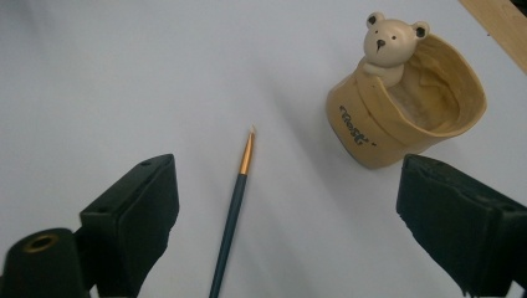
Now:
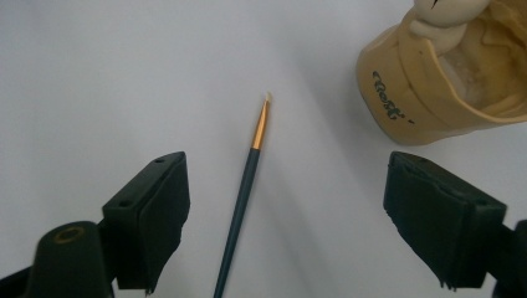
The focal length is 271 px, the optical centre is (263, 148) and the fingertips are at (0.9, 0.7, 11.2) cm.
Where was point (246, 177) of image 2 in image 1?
[235, 198]
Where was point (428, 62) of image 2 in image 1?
[379, 93]
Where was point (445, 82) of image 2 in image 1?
[394, 107]
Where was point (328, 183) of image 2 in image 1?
[309, 204]
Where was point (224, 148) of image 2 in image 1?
[213, 175]
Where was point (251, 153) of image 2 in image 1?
[239, 178]
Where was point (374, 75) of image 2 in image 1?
[341, 108]
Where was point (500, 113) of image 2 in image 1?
[440, 134]
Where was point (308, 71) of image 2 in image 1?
[286, 110]
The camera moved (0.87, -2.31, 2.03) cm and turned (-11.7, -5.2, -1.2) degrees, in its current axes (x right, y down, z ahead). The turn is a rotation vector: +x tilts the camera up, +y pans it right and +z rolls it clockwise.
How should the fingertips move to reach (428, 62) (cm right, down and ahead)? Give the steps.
Match in image 1: (379, 93)
Lens distortion: small
Corrected for the turn = (379, 93) rotated by (11.7, 5.2, 1.2) degrees = (420, 31)
Parallax in y = 31 − 62 = -31 px
Pixels from centre = 31 − 148 = -117 px
Depth = (focal length × move down − pixels from centre × move ahead) / parallax = (271 × (-2.31) − (-117) × 2.03) / (-31) = (-626.01 − (-237.51)) / (-31) = -388.5 / (-31) = 12.5 cm
Right of the camera = (x − centre x) × depth / focal length = (428 − 263) × 12.5 / 271 = 7.6 cm
Down from the camera = (y − centre y) × depth / focal length = (62 − 148) × 12.5 / 271 = -4.0 cm
From the fingertips = (right, down, depth) − fingertips = (7.6, -4.0, 12.5) − (0.9, 0.7, 11.2) = (6.7, -4.7, 1.3) cm
If I closed now, would that point be between the fingertips? no
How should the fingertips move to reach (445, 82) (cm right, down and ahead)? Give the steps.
Match in image 1: (394, 107)
Lens distortion: small
Corrected for the turn = (394, 107) rotated by (11.7, 5.2, 1.2) degrees = (436, 47)
Parallax in y = 47 − 82 = -35 px
Pixels from centre = 47 − 148 = -101 px
Depth = (focal length × move down − pixels from centre × move ahead) / parallax = (271 × (-2.31) − (-101) × 2.03) / (-35) = (-626.01 − (-205.03)) / (-35) = -420.98 / (-35) = 12.0 cm
Right of the camera ≈ 8.2 cm
Down from the camera ≈ -3.0 cm
From the fingertips = (right, down, depth) − fingertips = (8.2, -3.0, 12.0) − (0.9, 0.7, 11.2) = (7.3, -3.7, 0.8) cm
If I closed now, would that point be between the fingertips? no
